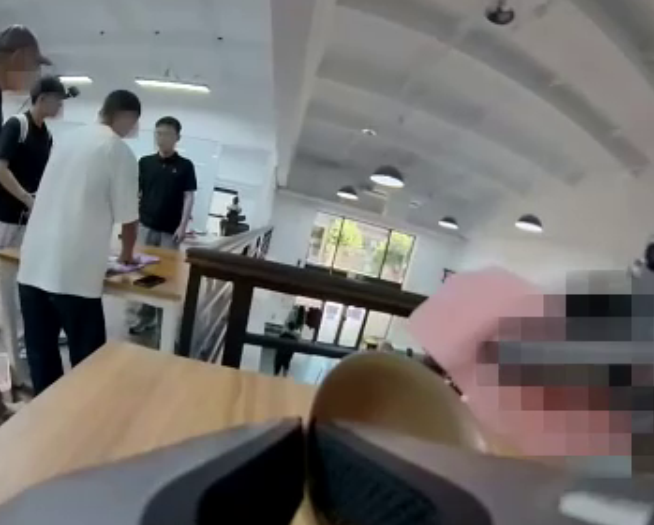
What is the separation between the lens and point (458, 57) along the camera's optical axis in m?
3.194

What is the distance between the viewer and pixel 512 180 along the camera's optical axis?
608.8 centimetres

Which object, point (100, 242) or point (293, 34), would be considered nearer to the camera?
point (100, 242)

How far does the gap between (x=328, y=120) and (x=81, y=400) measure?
6072mm

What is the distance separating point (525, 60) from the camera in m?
2.826

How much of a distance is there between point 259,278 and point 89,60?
6.556 meters

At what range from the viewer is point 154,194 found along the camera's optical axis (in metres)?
1.957

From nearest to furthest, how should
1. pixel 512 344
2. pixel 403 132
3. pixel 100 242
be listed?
pixel 512 344 < pixel 100 242 < pixel 403 132

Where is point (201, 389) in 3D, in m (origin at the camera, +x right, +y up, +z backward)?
(-0.276, -0.281, -0.555)

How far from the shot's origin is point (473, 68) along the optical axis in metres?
3.322

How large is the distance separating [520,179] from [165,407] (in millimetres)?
7631

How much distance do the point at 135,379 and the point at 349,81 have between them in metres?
4.850

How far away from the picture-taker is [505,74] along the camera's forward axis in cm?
306.0

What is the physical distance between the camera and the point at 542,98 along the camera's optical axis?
319.2 cm

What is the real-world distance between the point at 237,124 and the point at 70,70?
3931 mm

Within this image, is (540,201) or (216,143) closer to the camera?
(216,143)

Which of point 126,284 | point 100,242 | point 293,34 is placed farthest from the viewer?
point 293,34

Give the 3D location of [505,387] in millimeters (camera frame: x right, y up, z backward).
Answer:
(103, -70, -141)

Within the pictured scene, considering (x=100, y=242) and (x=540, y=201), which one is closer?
(x=100, y=242)

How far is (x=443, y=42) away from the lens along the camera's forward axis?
2858mm

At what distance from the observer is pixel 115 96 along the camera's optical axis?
3.183 feet

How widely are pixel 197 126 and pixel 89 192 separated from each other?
499.8 centimetres

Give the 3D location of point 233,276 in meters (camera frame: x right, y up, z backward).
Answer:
(-0.271, -0.040, -0.790)
